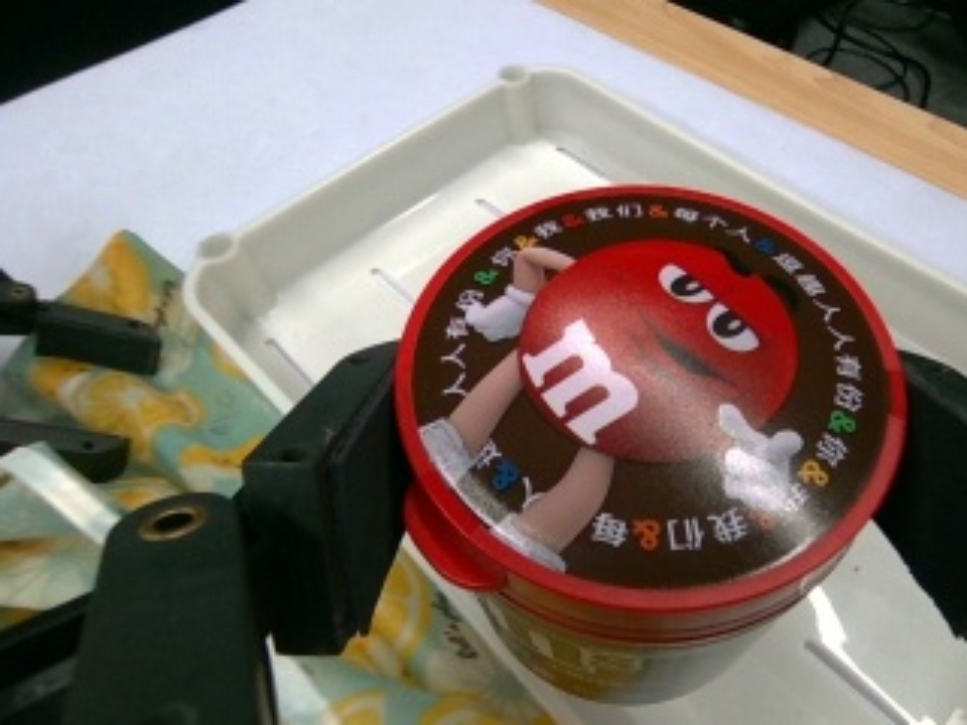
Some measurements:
Locate the cloth with one point. Not visible? Then just say "skip". [131, 385]
Where in the image do you see any tub, and how far from the camera (in mm)? Not visible? Then just say "skip". [651, 409], 81 mm
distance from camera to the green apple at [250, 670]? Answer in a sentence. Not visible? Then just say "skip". skip
